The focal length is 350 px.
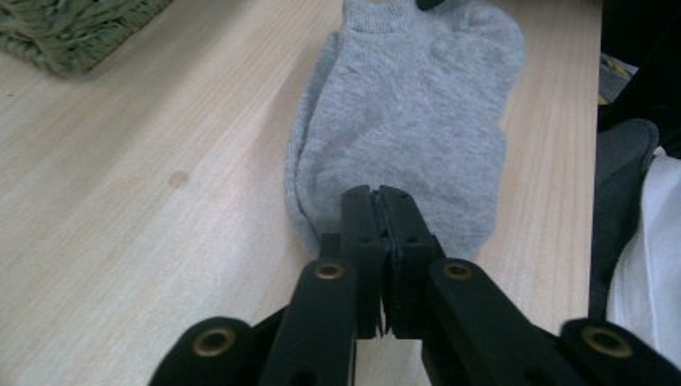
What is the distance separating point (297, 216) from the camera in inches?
4.14

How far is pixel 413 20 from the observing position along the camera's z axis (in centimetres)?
16.5

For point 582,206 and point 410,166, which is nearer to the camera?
point 410,166

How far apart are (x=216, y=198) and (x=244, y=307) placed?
0.120ft

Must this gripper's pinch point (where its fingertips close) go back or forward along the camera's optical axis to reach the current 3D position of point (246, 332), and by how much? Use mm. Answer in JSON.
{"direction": "back", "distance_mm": 59}

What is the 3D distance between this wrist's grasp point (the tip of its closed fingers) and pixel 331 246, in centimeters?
3.6

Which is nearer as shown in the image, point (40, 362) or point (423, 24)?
point (40, 362)

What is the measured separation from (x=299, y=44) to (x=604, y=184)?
0.212 m

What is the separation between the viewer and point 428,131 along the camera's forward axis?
0.442ft

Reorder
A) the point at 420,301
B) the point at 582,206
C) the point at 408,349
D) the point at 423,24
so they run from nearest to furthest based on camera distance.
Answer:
the point at 420,301 → the point at 408,349 → the point at 582,206 → the point at 423,24

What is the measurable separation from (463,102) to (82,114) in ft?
0.480

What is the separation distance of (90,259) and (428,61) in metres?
0.152

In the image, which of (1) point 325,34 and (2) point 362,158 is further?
(1) point 325,34

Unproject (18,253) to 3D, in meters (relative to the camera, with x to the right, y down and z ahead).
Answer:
(-0.089, 0.017, 0.096)

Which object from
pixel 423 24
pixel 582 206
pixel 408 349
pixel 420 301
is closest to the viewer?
pixel 420 301

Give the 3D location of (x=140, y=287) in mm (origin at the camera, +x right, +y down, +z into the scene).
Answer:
(-57, 27, 98)

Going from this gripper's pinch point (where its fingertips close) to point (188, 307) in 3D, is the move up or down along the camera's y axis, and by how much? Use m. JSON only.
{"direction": "down", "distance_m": 0.025}

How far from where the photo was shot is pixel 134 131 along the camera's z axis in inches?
4.66

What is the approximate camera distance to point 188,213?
110mm

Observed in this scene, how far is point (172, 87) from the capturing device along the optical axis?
129 mm

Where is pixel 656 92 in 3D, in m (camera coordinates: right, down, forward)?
(0.296, -0.094, 0.325)

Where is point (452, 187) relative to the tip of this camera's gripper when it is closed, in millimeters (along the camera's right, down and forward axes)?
(29, -9, 9)

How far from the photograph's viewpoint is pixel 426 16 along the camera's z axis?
0.561ft

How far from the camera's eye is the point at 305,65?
148 mm

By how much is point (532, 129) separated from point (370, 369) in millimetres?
130

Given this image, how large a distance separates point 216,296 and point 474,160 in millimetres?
103

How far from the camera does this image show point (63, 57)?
0.367 feet
